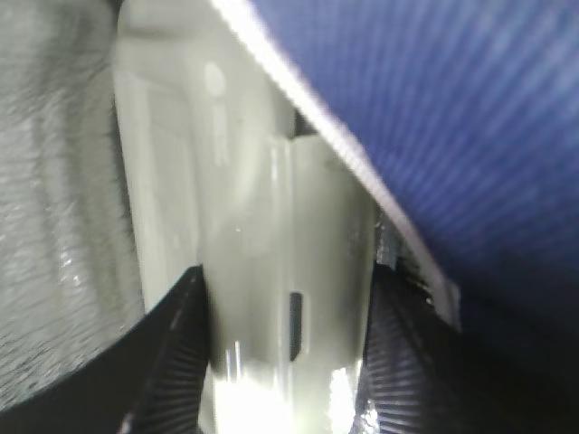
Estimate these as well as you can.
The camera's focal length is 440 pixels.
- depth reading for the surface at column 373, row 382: 10.5 centimeters.
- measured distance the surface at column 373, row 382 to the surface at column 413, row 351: 3.2 centimeters.
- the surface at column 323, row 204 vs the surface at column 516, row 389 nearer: The surface at column 516, row 389.
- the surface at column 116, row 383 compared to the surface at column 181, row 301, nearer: The surface at column 116, row 383.
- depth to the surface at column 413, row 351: 7.8 centimeters.
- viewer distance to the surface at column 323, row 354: 9.8 centimeters.
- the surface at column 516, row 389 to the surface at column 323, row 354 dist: 4.2 centimeters.
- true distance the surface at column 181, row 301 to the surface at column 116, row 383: 2.8 centimeters.
